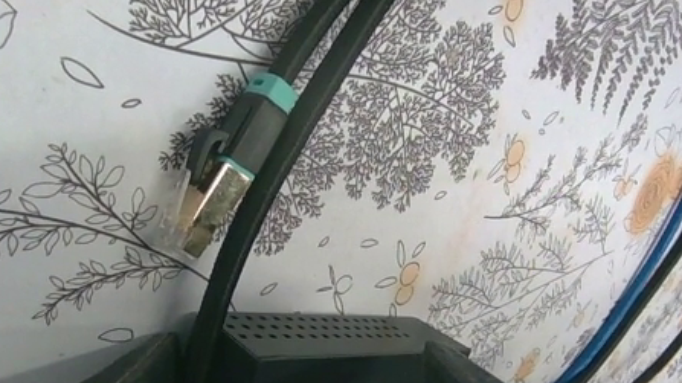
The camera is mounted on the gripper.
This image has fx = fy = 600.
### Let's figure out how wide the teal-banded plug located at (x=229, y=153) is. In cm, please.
1.5cm

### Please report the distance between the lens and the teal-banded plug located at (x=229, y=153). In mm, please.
131mm

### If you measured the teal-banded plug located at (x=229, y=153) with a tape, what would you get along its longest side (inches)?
1.6in

